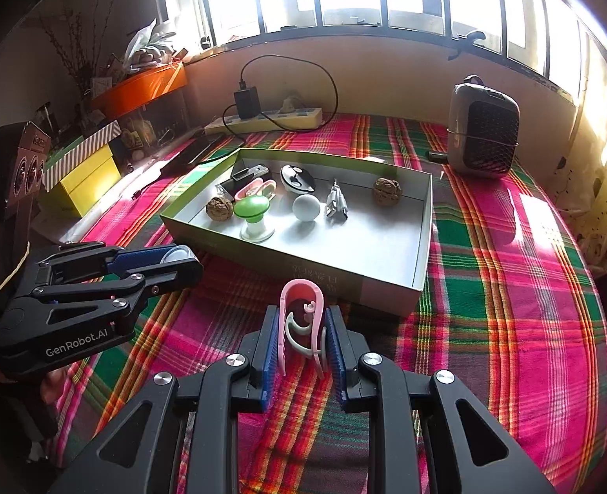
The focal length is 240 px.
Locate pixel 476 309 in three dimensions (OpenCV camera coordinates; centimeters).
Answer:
(13.6, 4.8, 15.0)

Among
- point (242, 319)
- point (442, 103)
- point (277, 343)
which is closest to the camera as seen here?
point (277, 343)

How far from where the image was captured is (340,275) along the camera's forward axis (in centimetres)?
15.0

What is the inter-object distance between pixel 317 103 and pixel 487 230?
465mm

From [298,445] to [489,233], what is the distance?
0.258 meters

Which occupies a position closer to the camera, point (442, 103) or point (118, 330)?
point (118, 330)

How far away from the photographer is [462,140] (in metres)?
0.244

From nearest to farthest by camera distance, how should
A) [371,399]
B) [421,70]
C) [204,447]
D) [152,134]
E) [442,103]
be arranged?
[204,447]
[371,399]
[421,70]
[442,103]
[152,134]

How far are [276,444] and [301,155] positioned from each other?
0.277m

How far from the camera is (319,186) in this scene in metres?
0.272

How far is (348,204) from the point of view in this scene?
245 millimetres

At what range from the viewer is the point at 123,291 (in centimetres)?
9.4

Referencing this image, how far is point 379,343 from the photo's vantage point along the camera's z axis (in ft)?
0.479

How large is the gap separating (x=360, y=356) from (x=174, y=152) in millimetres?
548

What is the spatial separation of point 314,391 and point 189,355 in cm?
9.3

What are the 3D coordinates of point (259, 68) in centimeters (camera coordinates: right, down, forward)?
(-10.3, -43.2, 46.0)

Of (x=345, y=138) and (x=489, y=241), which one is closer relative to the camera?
(x=489, y=241)

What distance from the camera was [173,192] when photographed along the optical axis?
31.7cm

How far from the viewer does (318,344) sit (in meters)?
0.108

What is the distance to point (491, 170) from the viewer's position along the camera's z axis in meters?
0.254

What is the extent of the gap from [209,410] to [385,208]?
9.06 inches

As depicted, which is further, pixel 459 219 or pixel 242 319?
pixel 459 219

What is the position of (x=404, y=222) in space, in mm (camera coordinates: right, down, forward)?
(98, -24, 219)
